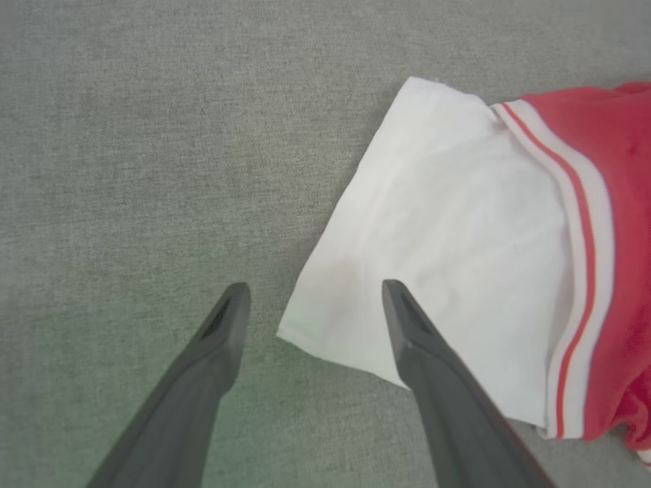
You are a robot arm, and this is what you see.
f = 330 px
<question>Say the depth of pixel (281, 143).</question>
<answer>0.146 meters</answer>
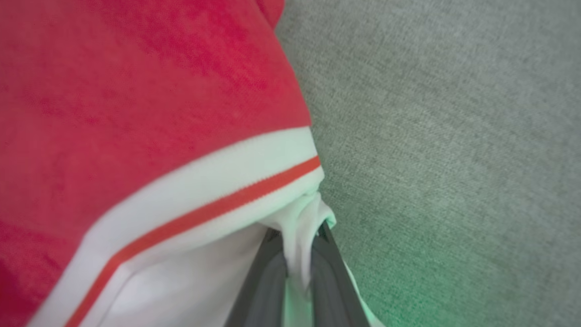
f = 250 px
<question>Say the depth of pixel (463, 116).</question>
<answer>0.093 meters</answer>
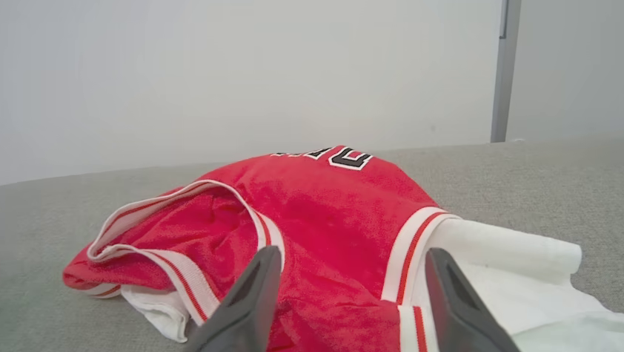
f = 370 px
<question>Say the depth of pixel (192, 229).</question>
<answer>0.261 meters</answer>
